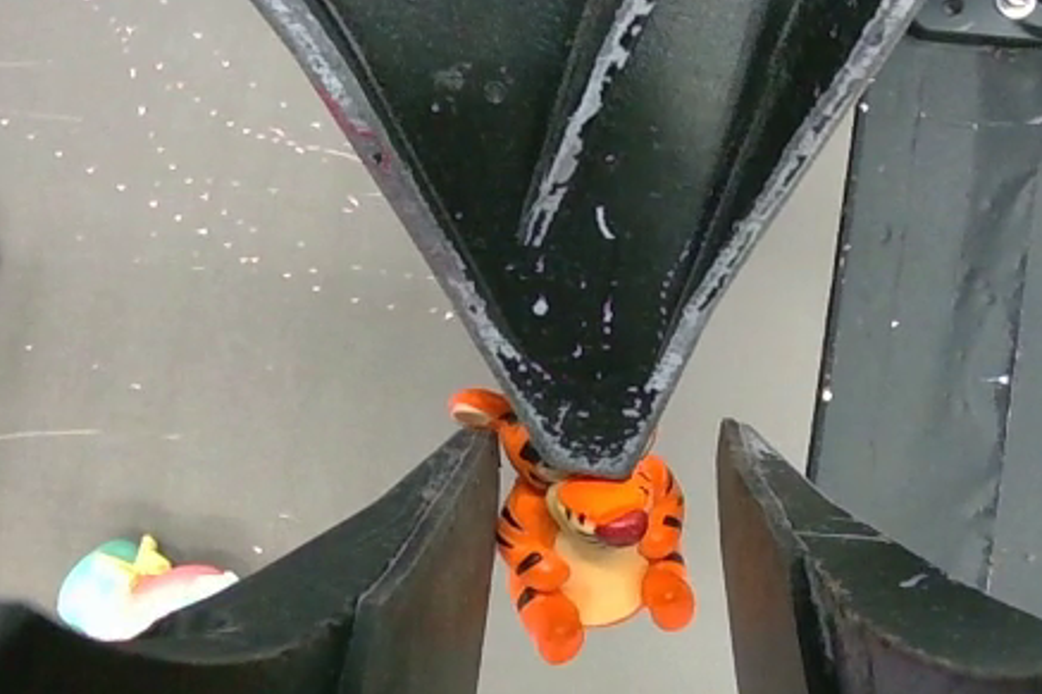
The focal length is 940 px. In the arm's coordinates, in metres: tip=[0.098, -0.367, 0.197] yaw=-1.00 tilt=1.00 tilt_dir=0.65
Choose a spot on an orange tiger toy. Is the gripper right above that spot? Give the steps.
Orange tiger toy: pixel (582, 571)
Where the gripper would land: (604, 448)
Gap right in the image ≈ -0.002 m
Gap up in the image ≈ -0.019 m
Image right, in the arm's axes = (cos(yaw), sin(yaw)) = (cos(-1.00), sin(-1.00)) = (0.540, -0.841)
Image up, in the arm's axes = (-sin(yaw), cos(yaw)) = (0.841, 0.540)
Move = gap right × image right + gap up × image up = -0.002 × (0.540, -0.841) + (-0.019) × (0.841, 0.540) = (-0.017, -0.009) m
New position = tip + move = (0.098, -0.367) + (-0.017, -0.009) = (0.081, -0.376) m
Length of the move = √((-0.017)² + (-0.009)²) = 0.019 m
Lined up (within 0.02 m)? 0.019 < 0.02, so yes
